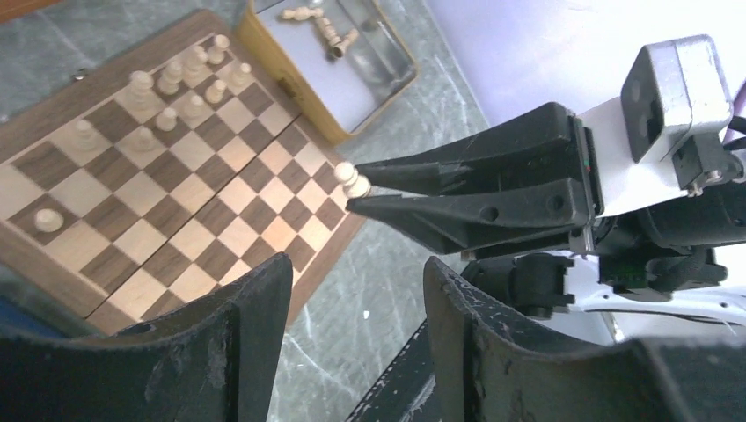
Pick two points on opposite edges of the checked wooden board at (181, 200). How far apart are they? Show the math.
Real size ≈ 28.9 cm
Edge pixels: (39, 286), (311, 124)
Apparent size = √((311 − 39)² + (286 − 124)²) = 317 px
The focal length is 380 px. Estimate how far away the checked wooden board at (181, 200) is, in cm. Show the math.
Depth = focal length × real size ÷ apparent size = 380 × 28.9 ÷ 317 = 34.6 cm
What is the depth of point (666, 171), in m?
0.172
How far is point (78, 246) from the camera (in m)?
0.300
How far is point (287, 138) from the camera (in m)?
0.427
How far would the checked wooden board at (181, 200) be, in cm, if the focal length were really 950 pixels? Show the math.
Depth = focal length × real size ÷ apparent size = 950 × 28.9 ÷ 317 = 86.6 cm
